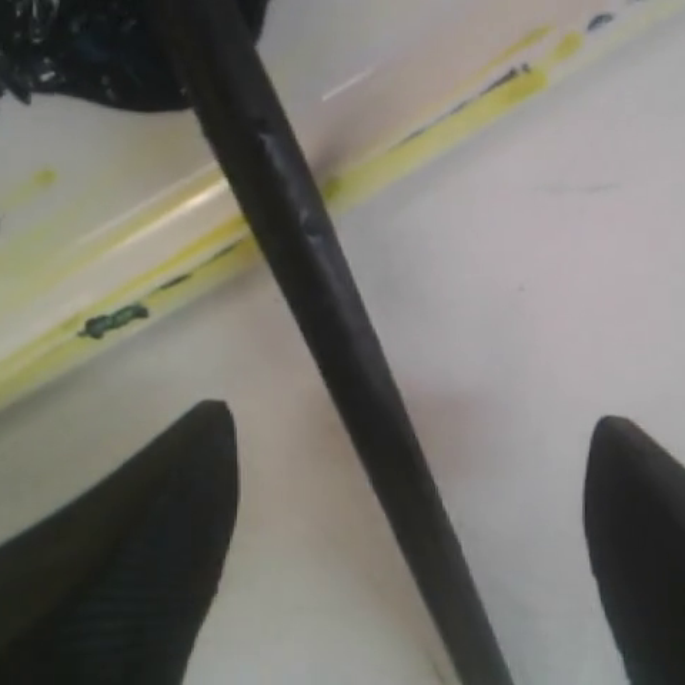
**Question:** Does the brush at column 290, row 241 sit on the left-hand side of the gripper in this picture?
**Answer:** yes

